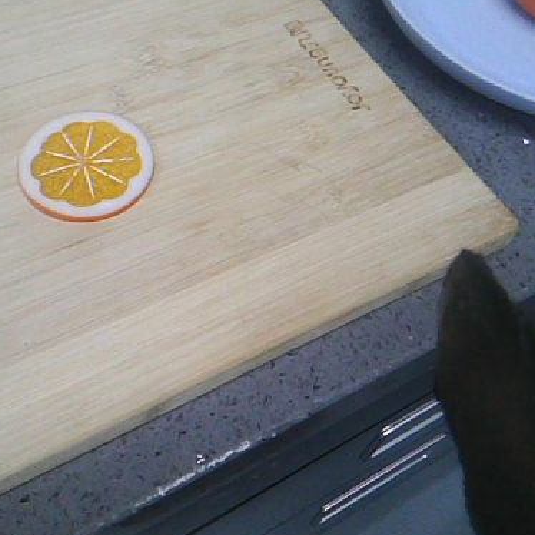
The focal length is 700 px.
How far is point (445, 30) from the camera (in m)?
0.396
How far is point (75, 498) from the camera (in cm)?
23.6
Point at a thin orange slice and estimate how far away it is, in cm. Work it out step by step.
Position in the image: (87, 162)
Opposite edges: (19, 165), (153, 165)
Apparent size = 153 - 19 = 134 px
Actual size ≈ 5.7 cm
Depth = focal length * actual size / apparent size = 700 * 5.7 / 134 = 29.8 cm
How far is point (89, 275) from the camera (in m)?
0.275
